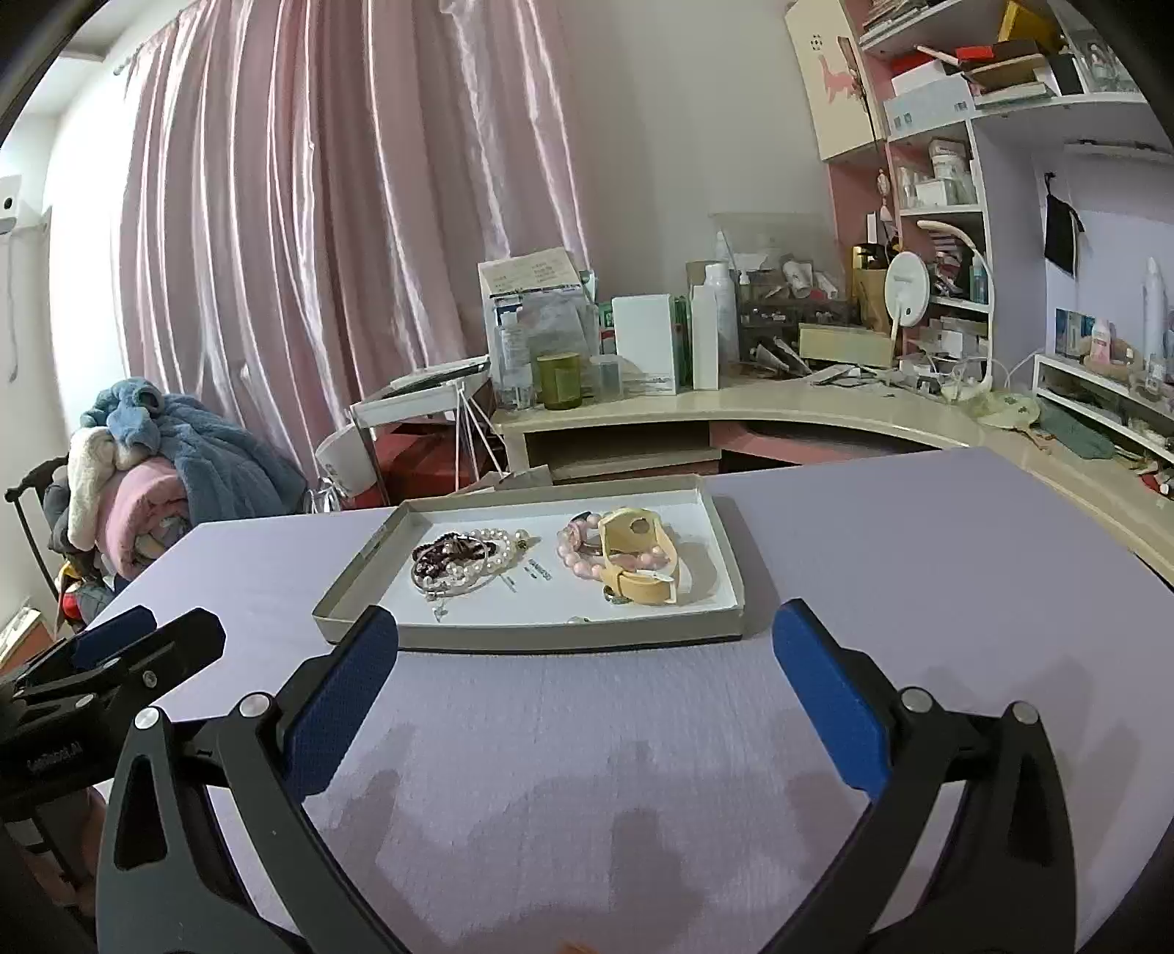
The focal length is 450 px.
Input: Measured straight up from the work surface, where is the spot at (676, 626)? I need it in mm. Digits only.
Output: 21
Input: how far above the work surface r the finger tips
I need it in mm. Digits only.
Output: 118
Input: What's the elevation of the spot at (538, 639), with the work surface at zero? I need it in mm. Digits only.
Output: 16
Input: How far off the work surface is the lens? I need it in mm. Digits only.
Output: 202
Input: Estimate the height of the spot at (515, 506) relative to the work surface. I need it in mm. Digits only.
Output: 16
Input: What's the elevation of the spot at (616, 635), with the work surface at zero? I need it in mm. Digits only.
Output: 17
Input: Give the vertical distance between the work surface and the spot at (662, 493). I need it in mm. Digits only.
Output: 16
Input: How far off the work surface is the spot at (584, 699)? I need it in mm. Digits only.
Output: 0
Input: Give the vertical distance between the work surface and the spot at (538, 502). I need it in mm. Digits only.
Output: 17
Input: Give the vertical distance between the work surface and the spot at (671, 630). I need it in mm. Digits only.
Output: 17
